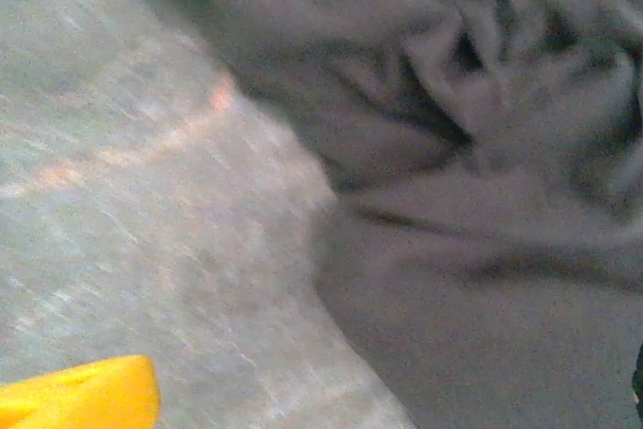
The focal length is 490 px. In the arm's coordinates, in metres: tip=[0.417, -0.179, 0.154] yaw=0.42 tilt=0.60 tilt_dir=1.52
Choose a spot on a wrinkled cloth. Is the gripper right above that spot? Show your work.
Wrinkled cloth: pixel (492, 138)
Spot straight below the gripper: (309, 286)
Error right in the image ≈ 0.075 m
Error up in the image ≈ 0.065 m
Image right, in the arm's axes = (cos(yaw), sin(yaw)) = (cos(0.42), sin(0.42)) = (0.913, 0.408)
Image up, in the arm's axes = (-sin(yaw), cos(yaw)) = (-0.408, 0.913)
Move = error right × image right + error up × image up = 0.075 × (0.913, 0.408) + 0.065 × (-0.408, 0.913) = (0.042, 0.090) m
Target = tip + move = (0.417, -0.179) + (0.042, 0.090) = (0.459, -0.089) m
Length of the move = √(0.042² + 0.090²) = 0.099 m
Lined up (within 0.02 m)? 0.099 ≥ 0.02, so no
